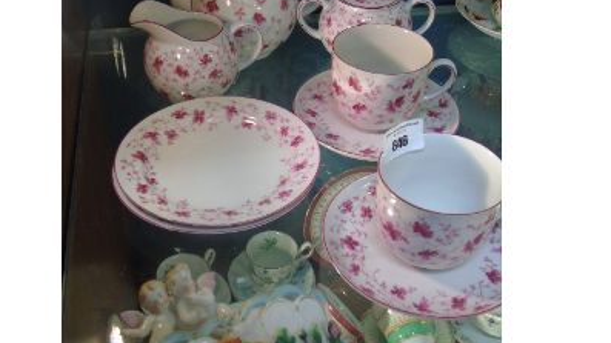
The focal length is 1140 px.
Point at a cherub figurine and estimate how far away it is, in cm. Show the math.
Location: (173, 306)
Opposite edges: (120, 326), (214, 286)
Size in pixels = √((214 - 120)² + (326 - 286)²) = 102 px
Actual size ≈ 8.1 cm
Depth = focal length × actual size / size in pixels = 1140 × 8.1 / 102 = 90.5 cm
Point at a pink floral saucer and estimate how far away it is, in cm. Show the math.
Location: (400, 277)
Opposite edges: (323, 225), (497, 305)
Size in pixels = √((497 - 323)² + (305 - 225)²) = 192 px
Actual size ≈ 16.0 cm
Depth = focal length × actual size / size in pixels = 1140 × 16.0 / 192 = 95.0 cm
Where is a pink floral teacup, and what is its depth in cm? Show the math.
Location: (439, 200)
Opposite edges: (399, 257), (477, 143)
Size in pixels = √((477 - 399)² + (257 - 143)²) = 138 px
Actual size ≈ 11.7 cm
Depth = focal length × actual size / size in pixels = 1140 × 11.7 / 138 = 96.7 cm
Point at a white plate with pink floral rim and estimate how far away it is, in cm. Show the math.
Location: (217, 162)
Opposite edges: (114, 169), (319, 154)
Size in pixels = √((319 - 114)² + (169 - 154)²) = 206 px
Actual size ≈ 18.7 cm
Depth = focal length × actual size / size in pixels = 1140 × 18.7 / 206 = 103.5 cm
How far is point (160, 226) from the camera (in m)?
0.972
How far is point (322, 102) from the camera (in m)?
1.126
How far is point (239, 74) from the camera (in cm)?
113.4
